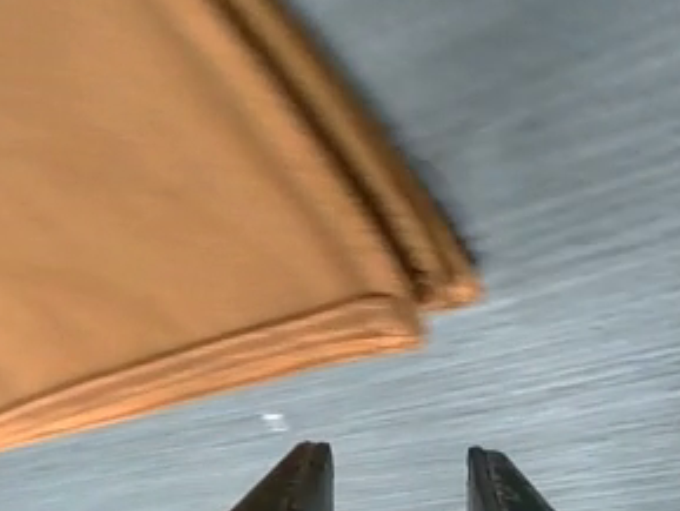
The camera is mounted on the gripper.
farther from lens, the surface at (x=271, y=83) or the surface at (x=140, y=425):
The surface at (x=140, y=425).
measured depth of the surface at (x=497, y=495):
4.4 inches.
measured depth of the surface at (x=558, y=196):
5.9 inches.
